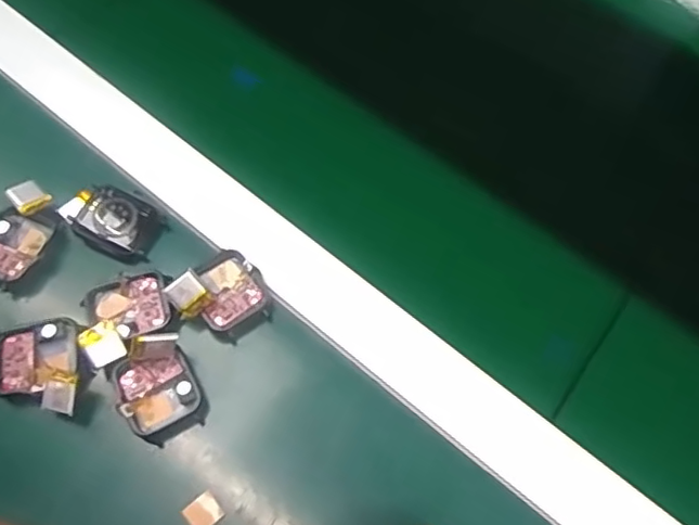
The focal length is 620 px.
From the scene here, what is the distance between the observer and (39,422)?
32.2cm

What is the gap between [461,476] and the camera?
0.527 metres

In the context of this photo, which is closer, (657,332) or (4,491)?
(4,491)

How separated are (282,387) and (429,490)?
0.519ft

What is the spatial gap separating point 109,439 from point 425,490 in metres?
0.297

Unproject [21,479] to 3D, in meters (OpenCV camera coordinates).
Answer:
(-0.161, 0.107, 0.311)

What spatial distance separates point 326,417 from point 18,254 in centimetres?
26.8

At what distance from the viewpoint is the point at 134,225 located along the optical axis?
0.360 metres

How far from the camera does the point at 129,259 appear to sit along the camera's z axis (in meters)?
0.351

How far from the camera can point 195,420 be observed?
319 millimetres

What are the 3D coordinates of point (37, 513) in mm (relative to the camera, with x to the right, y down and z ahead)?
(-152, 122, 307)

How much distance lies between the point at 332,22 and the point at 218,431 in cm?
41.8

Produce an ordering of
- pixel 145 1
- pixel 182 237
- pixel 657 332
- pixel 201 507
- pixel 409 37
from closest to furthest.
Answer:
pixel 201 507
pixel 182 237
pixel 145 1
pixel 657 332
pixel 409 37

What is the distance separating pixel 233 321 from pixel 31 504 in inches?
5.09

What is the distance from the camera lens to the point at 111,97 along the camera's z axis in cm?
55.1

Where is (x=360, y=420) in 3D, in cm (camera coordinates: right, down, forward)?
(0.9, 13.3, 52.2)

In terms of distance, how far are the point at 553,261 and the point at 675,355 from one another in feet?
0.402

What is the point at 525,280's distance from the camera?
53.9 cm

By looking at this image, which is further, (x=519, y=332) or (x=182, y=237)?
(x=519, y=332)

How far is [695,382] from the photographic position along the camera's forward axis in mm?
478

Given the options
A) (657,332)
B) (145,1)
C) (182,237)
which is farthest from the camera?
(657,332)

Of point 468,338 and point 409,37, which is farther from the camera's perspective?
point 409,37

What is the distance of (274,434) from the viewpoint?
0.498 meters
